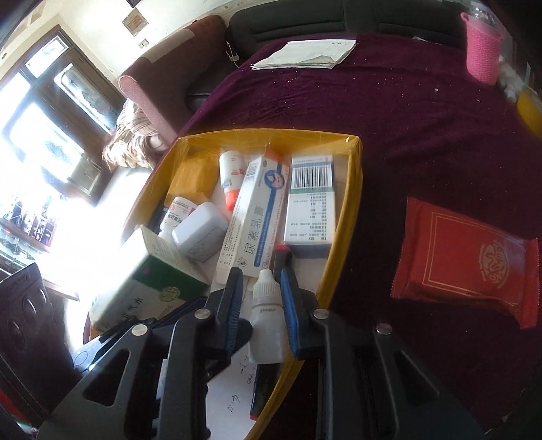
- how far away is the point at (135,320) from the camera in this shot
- 13.5 centimetres.
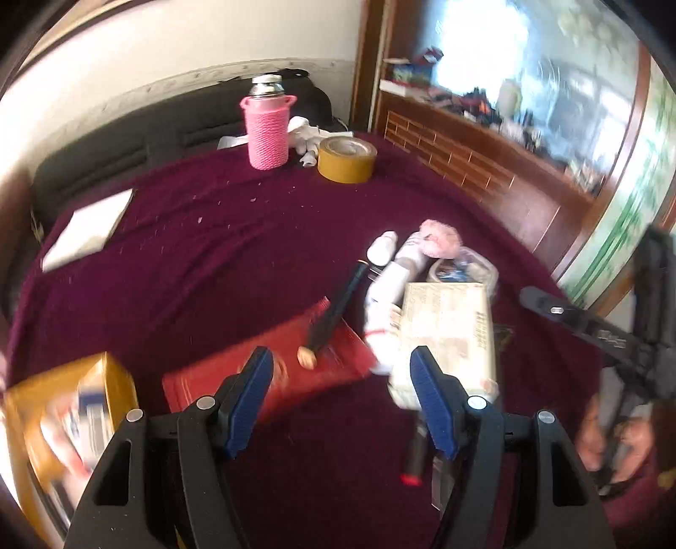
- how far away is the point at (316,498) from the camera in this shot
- 14.0 centimetres.
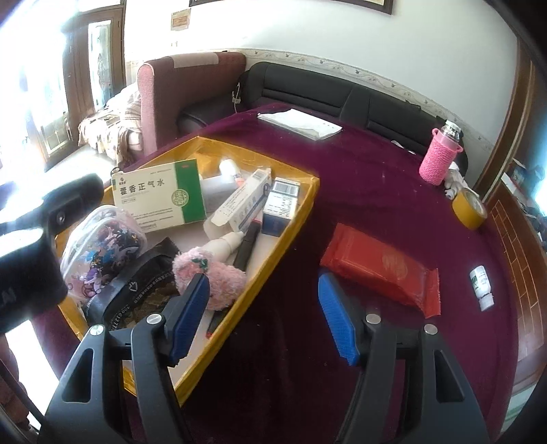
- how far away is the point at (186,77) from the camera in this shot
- 104.2 centimetres.
